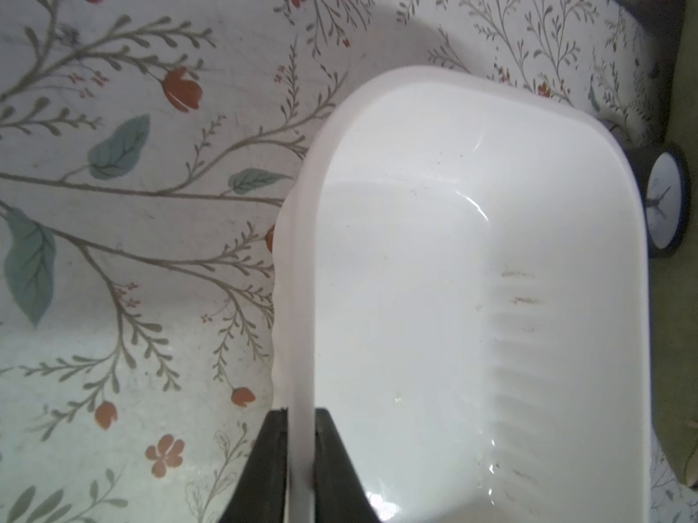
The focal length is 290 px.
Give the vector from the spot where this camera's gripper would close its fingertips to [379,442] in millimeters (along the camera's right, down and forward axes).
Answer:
(30, 41, 68)

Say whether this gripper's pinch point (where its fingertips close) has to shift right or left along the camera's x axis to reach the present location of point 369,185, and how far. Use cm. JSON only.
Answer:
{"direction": "right", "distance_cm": 2.4}

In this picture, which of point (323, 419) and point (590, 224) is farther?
point (590, 224)

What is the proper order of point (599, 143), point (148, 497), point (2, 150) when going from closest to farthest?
1. point (2, 150)
2. point (148, 497)
3. point (599, 143)

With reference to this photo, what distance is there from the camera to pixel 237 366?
13.1 cm

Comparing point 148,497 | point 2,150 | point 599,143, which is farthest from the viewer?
point 599,143

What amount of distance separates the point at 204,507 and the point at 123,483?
3.7 centimetres

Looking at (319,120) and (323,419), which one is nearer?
(323,419)

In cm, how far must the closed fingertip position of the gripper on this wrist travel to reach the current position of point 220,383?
5.5

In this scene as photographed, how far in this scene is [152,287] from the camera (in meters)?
0.11

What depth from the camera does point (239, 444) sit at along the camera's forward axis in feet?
0.44

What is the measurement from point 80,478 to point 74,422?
22 mm

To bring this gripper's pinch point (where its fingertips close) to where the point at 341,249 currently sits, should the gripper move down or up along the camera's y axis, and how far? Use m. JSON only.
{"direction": "up", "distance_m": 0.055}

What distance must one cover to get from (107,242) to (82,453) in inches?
3.13

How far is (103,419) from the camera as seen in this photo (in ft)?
0.34

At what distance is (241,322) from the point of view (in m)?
0.13

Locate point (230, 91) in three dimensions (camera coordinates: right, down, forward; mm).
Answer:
(-53, -71, 123)

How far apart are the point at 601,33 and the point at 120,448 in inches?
16.23

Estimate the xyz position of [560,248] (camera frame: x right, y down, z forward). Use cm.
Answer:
(11.1, -0.7, 17.7)

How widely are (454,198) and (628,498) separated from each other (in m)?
0.16

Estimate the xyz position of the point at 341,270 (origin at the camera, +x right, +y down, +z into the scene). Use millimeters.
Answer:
(-5, 4, 151)

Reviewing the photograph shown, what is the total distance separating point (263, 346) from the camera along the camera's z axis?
0.14m

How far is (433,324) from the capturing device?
0.18 meters

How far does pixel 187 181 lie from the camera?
0.12 m

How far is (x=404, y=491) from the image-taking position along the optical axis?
0.17 meters

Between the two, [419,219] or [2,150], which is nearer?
[2,150]

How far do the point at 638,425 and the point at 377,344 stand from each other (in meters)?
0.13
